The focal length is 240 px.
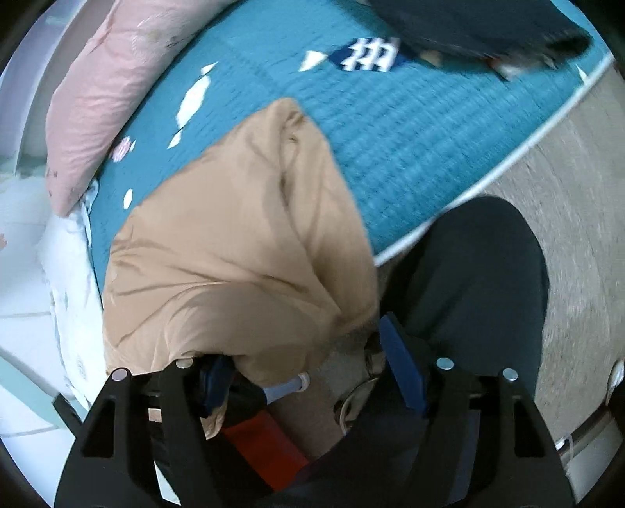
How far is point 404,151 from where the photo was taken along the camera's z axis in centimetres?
19.8

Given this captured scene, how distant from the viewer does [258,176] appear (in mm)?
183

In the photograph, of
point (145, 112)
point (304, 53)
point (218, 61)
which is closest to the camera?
point (304, 53)

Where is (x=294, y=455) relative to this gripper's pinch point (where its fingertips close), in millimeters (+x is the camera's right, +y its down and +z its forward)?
(-71, 706, 534)

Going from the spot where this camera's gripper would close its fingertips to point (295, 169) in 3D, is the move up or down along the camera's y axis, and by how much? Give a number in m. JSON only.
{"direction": "up", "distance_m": 0.111}

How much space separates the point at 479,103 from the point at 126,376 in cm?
32.1

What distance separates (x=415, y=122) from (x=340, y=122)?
75 millimetres

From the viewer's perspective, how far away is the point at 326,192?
19.6 centimetres

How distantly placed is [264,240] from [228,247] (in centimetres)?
3.1

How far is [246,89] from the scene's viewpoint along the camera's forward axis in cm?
26.3

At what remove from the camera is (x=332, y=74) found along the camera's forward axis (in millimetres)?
216

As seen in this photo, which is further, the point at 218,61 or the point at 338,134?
the point at 218,61

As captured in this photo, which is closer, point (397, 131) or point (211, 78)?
point (397, 131)

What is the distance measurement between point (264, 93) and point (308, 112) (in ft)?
0.259

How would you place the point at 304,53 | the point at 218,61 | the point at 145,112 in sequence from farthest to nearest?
the point at 145,112 → the point at 218,61 → the point at 304,53

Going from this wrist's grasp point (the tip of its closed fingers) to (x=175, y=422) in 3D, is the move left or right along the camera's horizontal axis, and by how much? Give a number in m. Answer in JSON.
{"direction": "left", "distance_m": 0.039}

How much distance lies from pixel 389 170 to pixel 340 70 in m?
0.138

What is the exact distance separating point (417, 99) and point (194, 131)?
31.2 cm

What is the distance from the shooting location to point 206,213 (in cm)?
18.6

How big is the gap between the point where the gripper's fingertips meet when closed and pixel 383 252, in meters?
0.110

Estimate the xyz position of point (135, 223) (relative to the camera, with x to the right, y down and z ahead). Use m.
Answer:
(-0.195, -0.036, 0.208)

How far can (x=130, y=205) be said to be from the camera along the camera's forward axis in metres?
0.378

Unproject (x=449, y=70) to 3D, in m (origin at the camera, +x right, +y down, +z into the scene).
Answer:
(0.143, -0.195, 0.165)

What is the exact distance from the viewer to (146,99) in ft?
1.233

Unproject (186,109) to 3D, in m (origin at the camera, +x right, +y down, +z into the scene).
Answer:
(-0.217, -0.251, 0.313)

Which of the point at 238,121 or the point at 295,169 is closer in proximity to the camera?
the point at 295,169

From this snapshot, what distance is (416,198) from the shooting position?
0.197 meters
